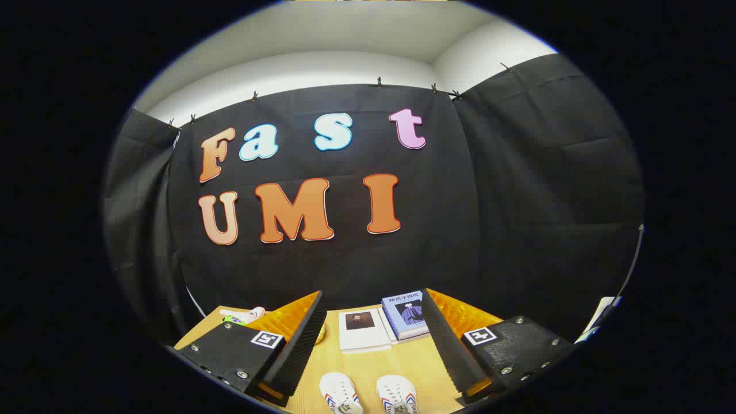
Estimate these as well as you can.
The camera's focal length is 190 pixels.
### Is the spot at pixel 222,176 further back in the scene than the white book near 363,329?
yes

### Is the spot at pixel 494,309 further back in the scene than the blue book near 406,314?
yes

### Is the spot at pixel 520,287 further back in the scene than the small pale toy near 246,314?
yes

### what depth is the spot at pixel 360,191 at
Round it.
83cm

